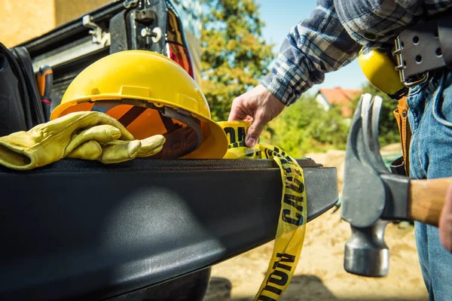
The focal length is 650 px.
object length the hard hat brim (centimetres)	30.7
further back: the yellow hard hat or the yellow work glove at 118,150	yellow hard hat
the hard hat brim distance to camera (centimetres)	116.2
